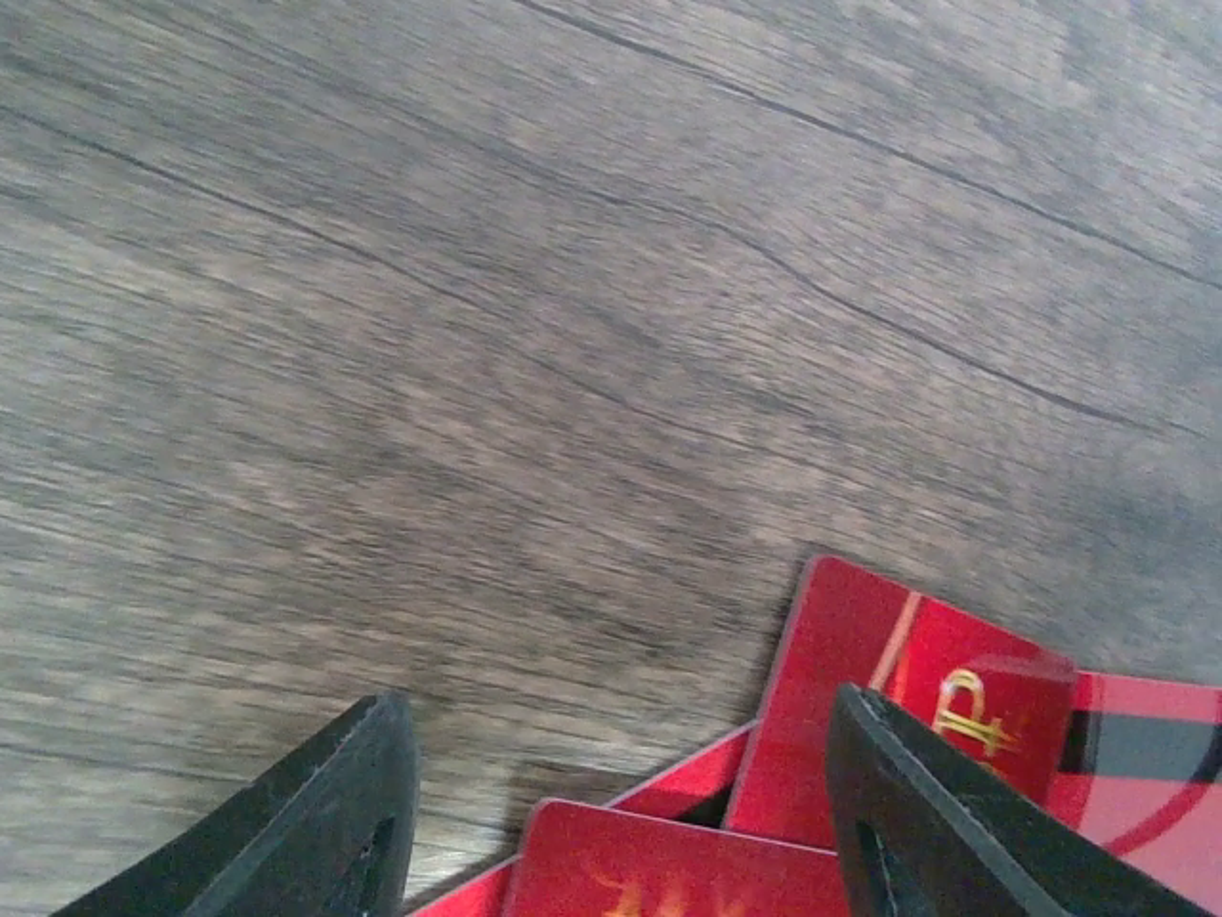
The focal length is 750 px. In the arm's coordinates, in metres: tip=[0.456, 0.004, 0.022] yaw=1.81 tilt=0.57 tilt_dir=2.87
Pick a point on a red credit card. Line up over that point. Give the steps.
Red credit card: pixel (592, 860)
Spot straight below the gripper: (599, 714)
Error right in the picture ~ -0.003 m
Error up in the picture ~ -0.019 m
Picture right, in the arm's axes = (cos(yaw), sin(yaw)) = (cos(1.81), sin(1.81)) = (-0.237, 0.972)
Picture up, in the arm's axes = (-sin(yaw), cos(yaw)) = (-0.972, -0.237)
Move = error right * picture right + error up * picture up = -0.003 * (-0.237, 0.972) + (-0.019) * (-0.972, -0.237) = (0.019, 0.002) m
Target = tip + move = (0.456, 0.004) + (0.019, 0.002) = (0.475, 0.006) m
Length of the move = sqrt(0.019**2 + 0.002**2) = 0.019 m
Lined up already (within 0.02 m)? 0.019 < 0.02, so yes
